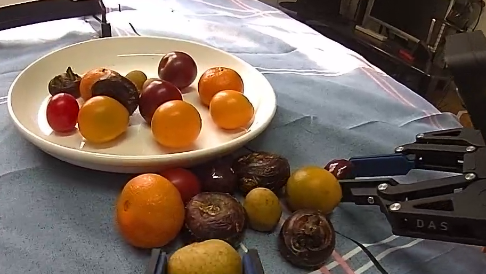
With a horizontal ruler's zero at the left edge of the photo, which has the larger reading, the biggest orange seen at (148, 210) or the tomato seen at (63, 108)?
Answer: the biggest orange
If this photo were rotated 180 degrees, which would then sit nearer the bottom edge, the biggest orange seen at (148, 210) or the tomato seen at (63, 108)?
Answer: the tomato
When the biggest orange seen at (148, 210) is spotted after the tomato seen at (63, 108) during a straight side-to-side glance across the photo, toward which side, right or left, is the glance moving?
Answer: right
